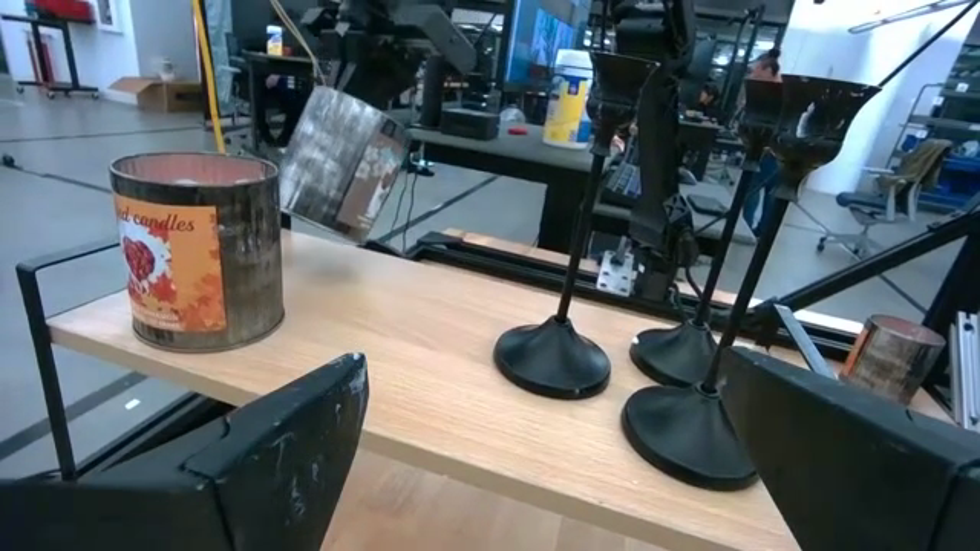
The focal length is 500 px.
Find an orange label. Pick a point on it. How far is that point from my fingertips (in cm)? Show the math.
Where the fingertips would meet: at (539, 367), depth: about 11.0 cm
Orange label: at (169, 231), depth: about 22.4 cm
Ahead = object depth - fingertip depth = 22.4 - 11.0 = 11.4 cm
Right of the fingertips: about -15.8 cm
Down from the fingertips: about -4.1 cm
Total distance = sqrt(ahead^2 + right^2 + down^2) = sqrt(11.4^2 + (-15.8)^2 + (-4.1)^2) = 19.9 cm
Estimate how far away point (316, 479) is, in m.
0.083
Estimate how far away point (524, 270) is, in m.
0.796
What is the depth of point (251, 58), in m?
4.205
